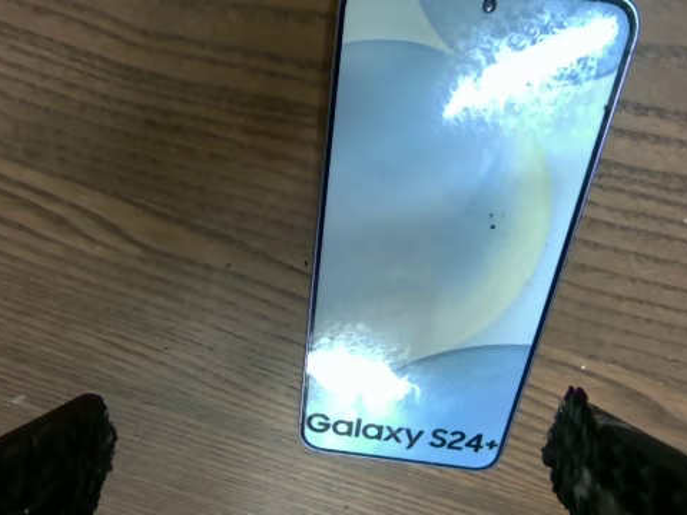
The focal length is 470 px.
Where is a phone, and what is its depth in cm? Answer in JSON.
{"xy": [477, 80], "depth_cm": 12.2}
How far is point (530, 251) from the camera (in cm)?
14.0
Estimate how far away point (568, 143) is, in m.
0.13
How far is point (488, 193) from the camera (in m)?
0.13
